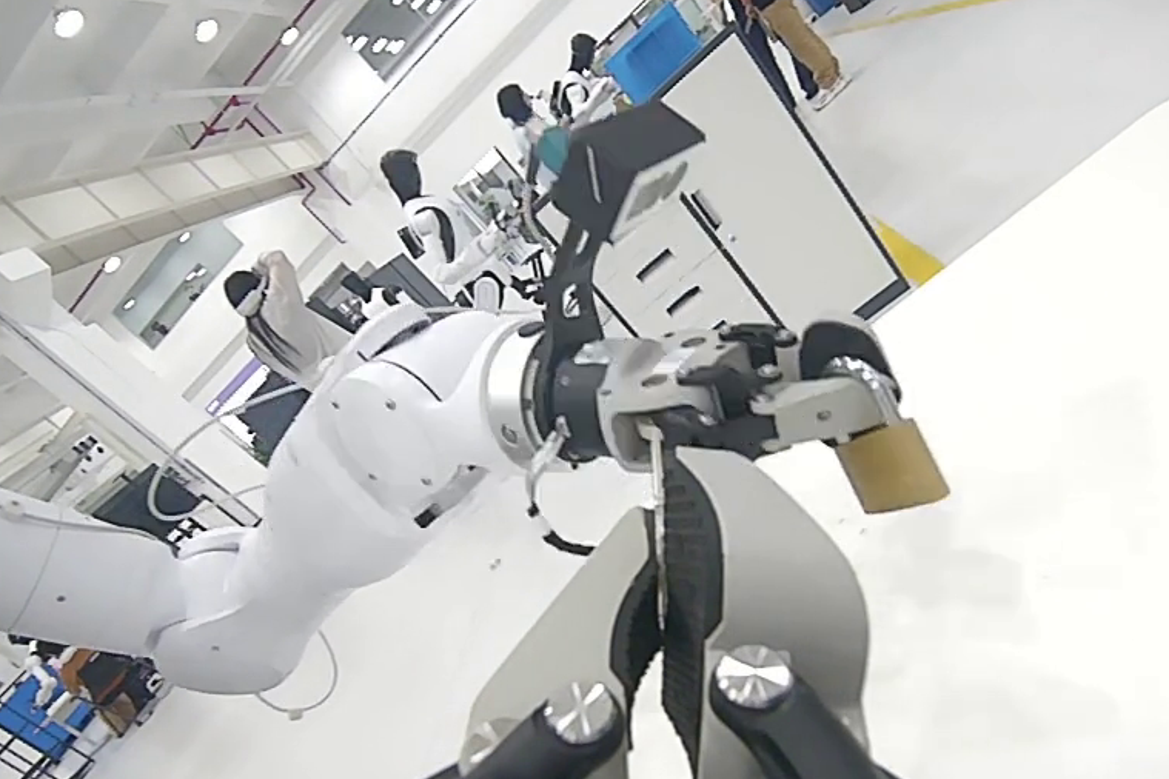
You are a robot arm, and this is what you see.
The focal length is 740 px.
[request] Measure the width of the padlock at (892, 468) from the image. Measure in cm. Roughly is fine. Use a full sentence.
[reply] For the padlock at (892, 468), the width is 3 centimeters.
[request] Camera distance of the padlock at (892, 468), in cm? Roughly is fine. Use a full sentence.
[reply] From the viewpoint of this photo, the padlock at (892, 468) is 29 centimeters away.
